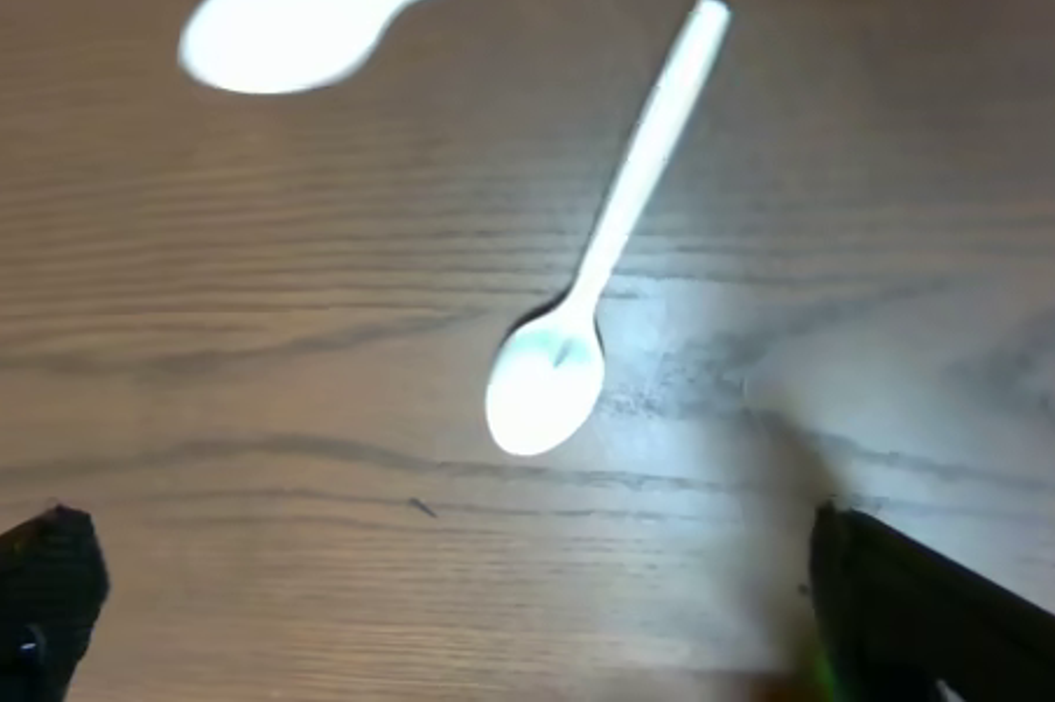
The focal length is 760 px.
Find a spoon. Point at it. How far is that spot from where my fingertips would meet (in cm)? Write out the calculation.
Where the fingertips would meet: at (440, 550), depth ≈ 9.5 cm
Spoon: at (547, 364), depth ≈ 26.6 cm
Ahead = object depth - fingertip depth = 26.6 - 9.5 = 17.1 cm
Right of the fingertips ≈ 3.6 cm
Down from the fingertips ≈ -0.5 cm
Straight-line distance = sqrt(ahead^2 + right^2 + down^2) = sqrt(17.1^2 + 3.6^2 + (-0.5)^2) = 17.5 cm
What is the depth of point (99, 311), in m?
0.32
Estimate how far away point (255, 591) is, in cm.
35.0
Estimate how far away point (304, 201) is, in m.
0.28
